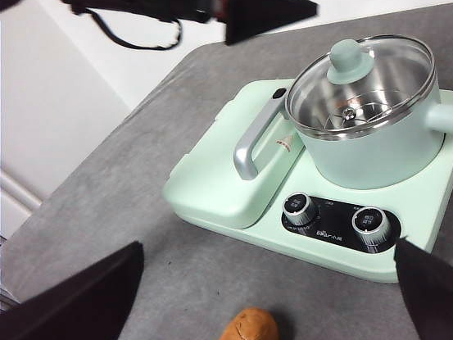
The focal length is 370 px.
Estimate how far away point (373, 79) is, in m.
0.39
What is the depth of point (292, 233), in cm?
40.7
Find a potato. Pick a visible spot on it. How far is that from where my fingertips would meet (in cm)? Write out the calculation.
Where the fingertips would meet: pixel (271, 252), depth ~ 12.3 cm
Potato: pixel (250, 337), depth ~ 35.4 cm
Forward = object depth - fingertip depth = 35.4 - 12.3 = 23.1 cm
Right of the fingertips ~ -1.9 cm
Down from the fingertips ~ 13.6 cm
Total distance = sqrt(forward**2 + right**2 + down**2) = sqrt(23.1**2 + (-1.9)**2 + 13.6**2) = 26.9 cm
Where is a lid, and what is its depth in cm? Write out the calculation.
Pixel: (361, 87)
Edges: (290, 115), (431, 53)
Size in the image = sqrt((431 - 290)**2 + (115 - 53)**2) = 154 px
Actual size ~ 15.5 cm
Depth = focal length * actual size / size in the image = 370 * 15.5 / 154 = 37.2 cm
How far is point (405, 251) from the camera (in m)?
0.11
